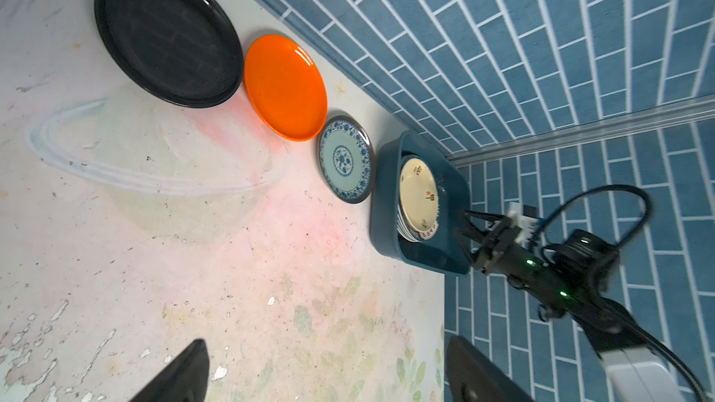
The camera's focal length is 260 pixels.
<question>Which side should I shove the black plate seen at column 168, row 33 from, left or right, so it slides out of the frame across the closer side edge?</question>
<answer>Right</answer>
<question>Which way should the gripper drift, left or right, to bump into the black plate seen at column 168, row 33?</question>
<answer>Left</answer>
